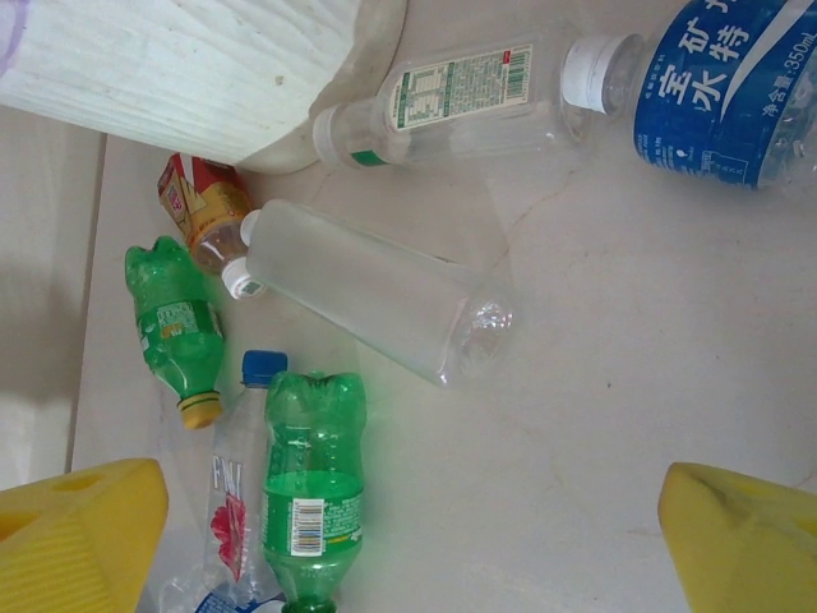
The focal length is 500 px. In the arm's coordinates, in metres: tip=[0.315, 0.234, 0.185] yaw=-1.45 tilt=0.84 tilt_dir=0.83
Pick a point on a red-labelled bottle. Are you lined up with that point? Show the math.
Red-labelled bottle: at (236, 498)
Going straight down, the gripper lands at: (631, 419)
Gap right in the picture ≈ -0.226 m
Gap up in the picture ≈ -0.059 m
Picture right, in the arm's axes = (cos(yaw), sin(yaw)) = (cos(-1.45), sin(-1.45)) = (0.121, -0.993)
Picture up, in the arm's axes = (-sin(yaw), cos(yaw)) = (0.993, 0.121)
Move = gap right * picture right + gap up * picture up = -0.226 * (0.121, -0.993) + (-0.059) * (0.993, 0.121) = (-0.086, 0.217) m
New position = tip + move = (0.315, 0.234) + (-0.086, 0.217) = (0.229, 0.451) m
Distance to move = sqrt((-0.086)^2 + 0.217^2) = 0.233 m
Lined up (within 0.02 m)? 0.233 >= 0.02, so no
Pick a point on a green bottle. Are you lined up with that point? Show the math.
Green bottle: at (179, 332)
Going straight down, the gripper lands at: (631, 419)
Gap right in the picture ≈ -0.314 m
Gap up in the picture ≈ 0.051 m
Picture right, in the arm's axes = (cos(yaw), sin(yaw)) = (cos(-1.45), sin(-1.45)) = (0.121, -0.993)
Picture up, in the arm's axes = (-sin(yaw), cos(yaw)) = (0.993, 0.121)
Move = gap right * picture right + gap up * picture up = -0.314 * (0.121, -0.993) + 0.051 * (0.993, 0.121) = (0.013, 0.318) m
New position = tip + move = (0.315, 0.234) + (0.013, 0.318) = (0.328, 0.552) m
Distance to move = sqrt(0.013^2 + 0.318^2) = 0.318 m
Lined up (within 0.02 m)? 0.318 >= 0.02, so no
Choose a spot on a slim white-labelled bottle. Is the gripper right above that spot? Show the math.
Slim white-labelled bottle: at (447, 102)
Going straight down, the gripper lands at: (631, 419)
Gap right in the picture ≈ -0.060 m
Gap up in the picture ≈ 0.146 m
Picture right, in the arm's axes = (cos(yaw), sin(yaw)) = (cos(-1.45), sin(-1.45)) = (0.121, -0.993)
Picture up, in the arm's axes = (-sin(yaw), cos(yaw)) = (0.993, 0.121)
Move = gap right * picture right + gap up * picture up = -0.060 * (0.121, -0.993) + 0.146 * (0.993, 0.121) = (0.138, 0.077) m
New position = tip + move = (0.315, 0.234) + (0.138, 0.077) = (0.453, 0.311) m
Distance to move = sqrt(0.138^2 + 0.077^2) = 0.158 m
Lined up (within 0.02 m)? 0.158 >= 0.02, so no
